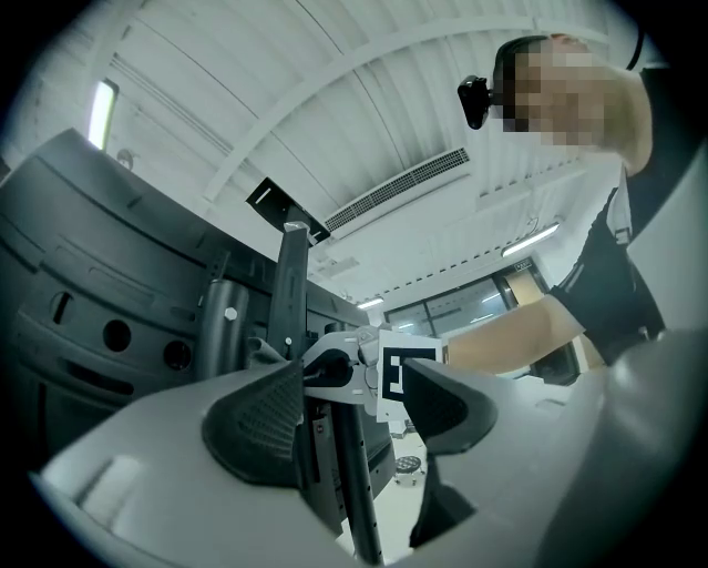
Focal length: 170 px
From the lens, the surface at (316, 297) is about 54 cm away.
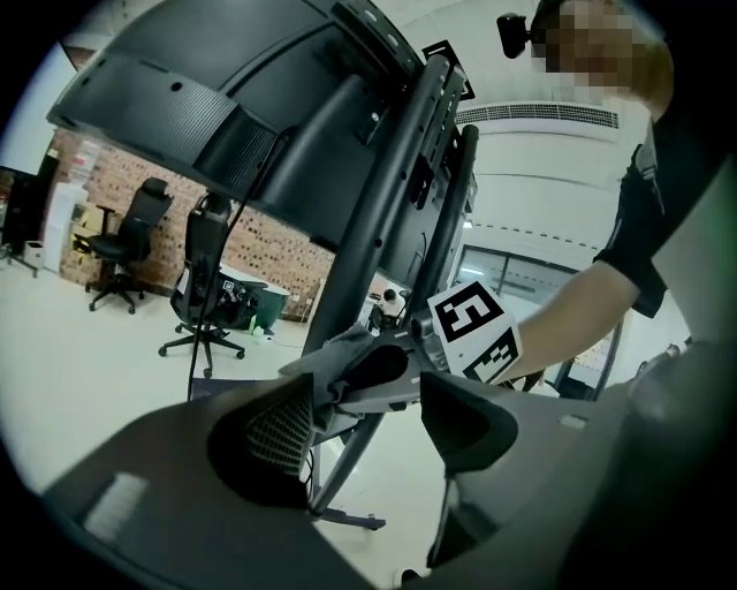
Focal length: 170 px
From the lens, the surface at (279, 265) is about 241 cm away.
